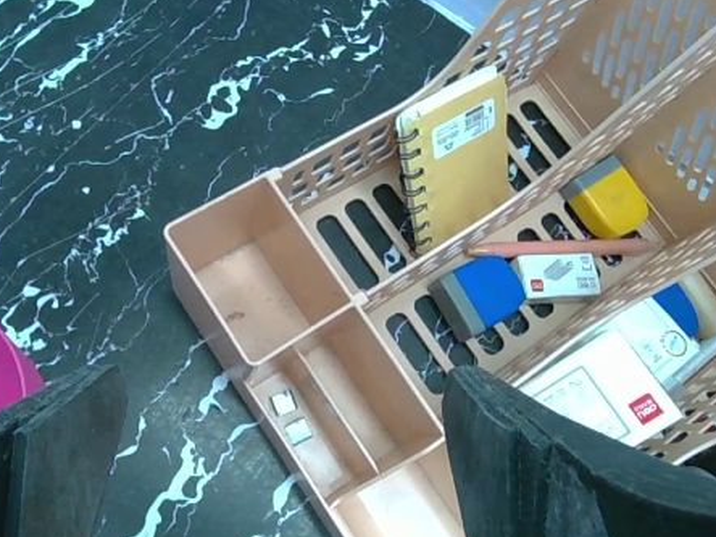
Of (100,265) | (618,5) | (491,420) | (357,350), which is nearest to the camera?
(491,420)

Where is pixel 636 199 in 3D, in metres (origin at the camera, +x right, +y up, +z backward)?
(0.195, 0.048, -0.463)

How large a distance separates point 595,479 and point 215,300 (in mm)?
331

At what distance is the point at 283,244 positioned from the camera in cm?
36.4

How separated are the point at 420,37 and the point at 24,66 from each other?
286mm

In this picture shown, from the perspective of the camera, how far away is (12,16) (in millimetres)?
427

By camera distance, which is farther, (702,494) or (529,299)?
(529,299)

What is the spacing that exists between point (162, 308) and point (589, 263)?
0.929 ft

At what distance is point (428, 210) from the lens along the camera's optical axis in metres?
0.40

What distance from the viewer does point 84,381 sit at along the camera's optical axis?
0.12 metres

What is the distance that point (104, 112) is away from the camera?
0.42m

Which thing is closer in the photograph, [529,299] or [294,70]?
[529,299]

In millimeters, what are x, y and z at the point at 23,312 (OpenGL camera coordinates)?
(-200, -26, -364)

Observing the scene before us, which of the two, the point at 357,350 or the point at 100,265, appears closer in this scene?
the point at 357,350

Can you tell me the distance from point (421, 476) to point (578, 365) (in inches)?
4.19

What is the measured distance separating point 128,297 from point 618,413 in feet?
0.93

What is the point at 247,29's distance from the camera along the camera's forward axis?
1.535ft

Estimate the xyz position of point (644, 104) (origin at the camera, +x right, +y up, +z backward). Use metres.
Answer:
(0.144, 0.082, -0.334)

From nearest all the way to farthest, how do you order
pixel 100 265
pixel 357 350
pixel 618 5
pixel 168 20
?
1. pixel 357 350
2. pixel 100 265
3. pixel 618 5
4. pixel 168 20

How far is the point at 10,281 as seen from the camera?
368 millimetres

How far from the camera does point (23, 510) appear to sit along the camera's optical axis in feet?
0.30

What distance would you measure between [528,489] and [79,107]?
40.8cm

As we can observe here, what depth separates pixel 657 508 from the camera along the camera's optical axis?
65mm
